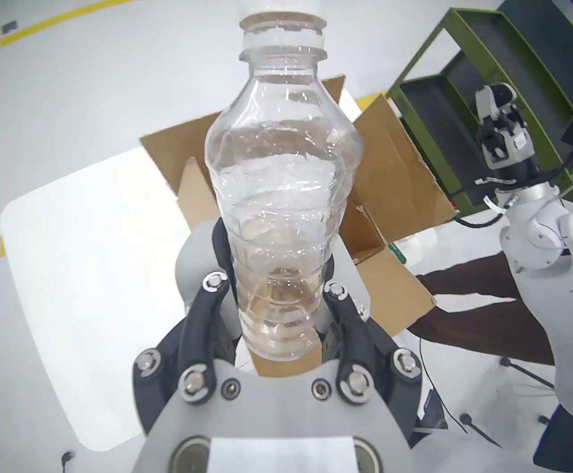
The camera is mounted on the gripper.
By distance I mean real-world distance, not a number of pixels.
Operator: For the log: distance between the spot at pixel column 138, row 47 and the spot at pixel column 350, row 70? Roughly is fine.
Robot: 56 inches
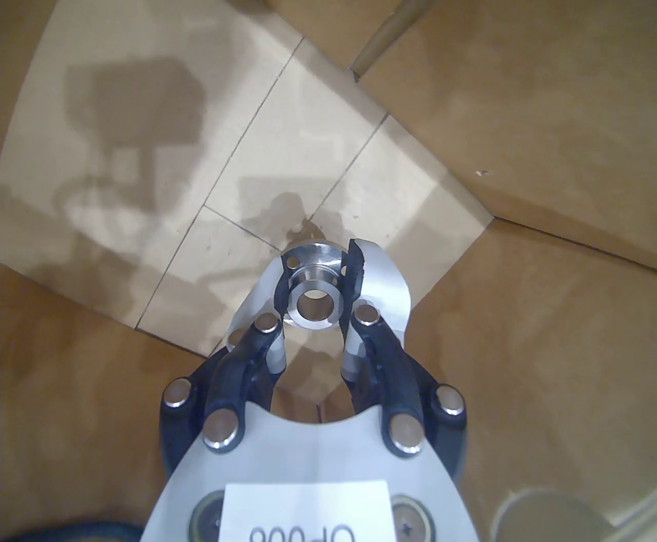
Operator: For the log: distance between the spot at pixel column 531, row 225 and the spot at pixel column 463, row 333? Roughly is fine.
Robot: 3 inches
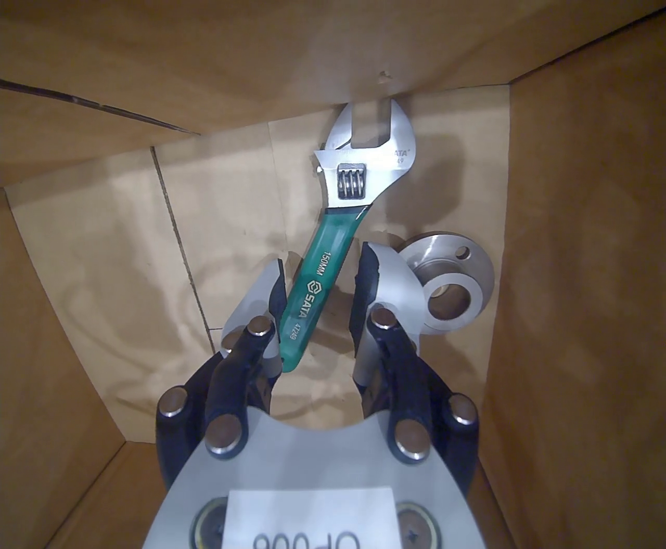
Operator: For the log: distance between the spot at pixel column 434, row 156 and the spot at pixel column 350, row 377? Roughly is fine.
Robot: 5 inches
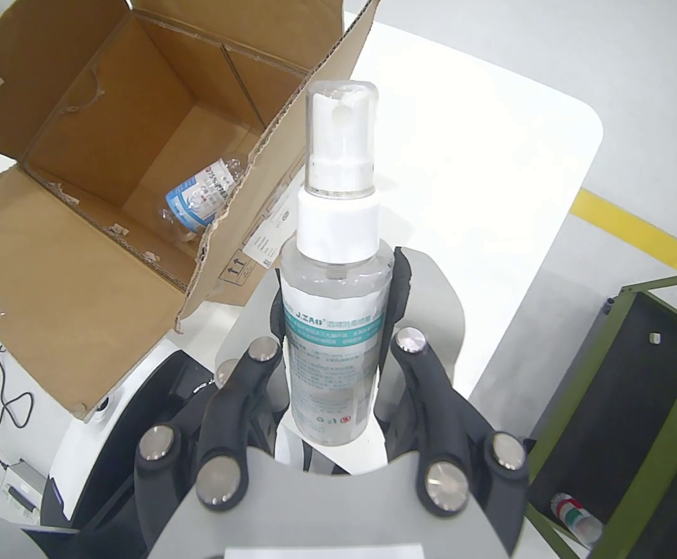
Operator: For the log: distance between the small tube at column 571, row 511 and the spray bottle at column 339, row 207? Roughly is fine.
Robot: 39 inches
